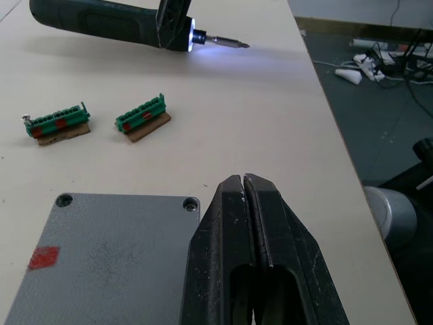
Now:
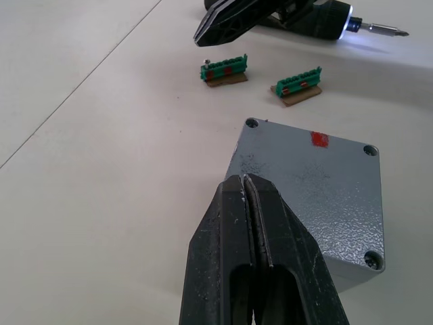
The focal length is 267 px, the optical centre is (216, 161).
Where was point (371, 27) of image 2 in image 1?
[216, 39]
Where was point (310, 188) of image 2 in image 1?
[106, 269]
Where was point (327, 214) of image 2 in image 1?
[121, 300]
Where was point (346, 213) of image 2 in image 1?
[144, 292]
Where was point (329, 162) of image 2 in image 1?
[133, 226]
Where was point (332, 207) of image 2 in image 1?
[129, 289]
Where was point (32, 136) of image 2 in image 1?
out of view
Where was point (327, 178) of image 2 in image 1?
[128, 249]
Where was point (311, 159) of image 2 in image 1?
[112, 228]
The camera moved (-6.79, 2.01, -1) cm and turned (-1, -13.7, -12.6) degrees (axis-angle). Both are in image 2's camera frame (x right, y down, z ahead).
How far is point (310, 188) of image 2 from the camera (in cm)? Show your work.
In image 1: (106, 269)
Lens distortion: small
Without the rotation = (106, 269) rotated by (1, 13.7, 12.6) degrees = (157, 238)
Shift in x = 157 - 310 = -153 px
Pixels from centre = 157 - 216 = -59 px
Depth = (focal length × move right - pixels from centre × move ahead) / shift = (267 × (-6.79) - (-59) × (-1)) / (-153) = (-1812.93 - 59) / (-153) = -1871.93 / (-153) = 12.2 cm
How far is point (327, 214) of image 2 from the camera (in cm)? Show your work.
In image 1: (121, 300)
Lens distortion: small
Without the rotation = (121, 300) rotated by (1, 13.7, 12.6) degrees = (163, 270)
Shift in x = 163 - 327 = -164 px
Pixels from centre = 163 - 216 = -53 px
Depth = (focal length × move right - pixels from centre × move ahead) / shift = (267 × (-6.79) - (-53) × (-1)) / (-164) = (-1812.93 - 53) / (-164) = -1865.93 / (-164) = 11.4 cm
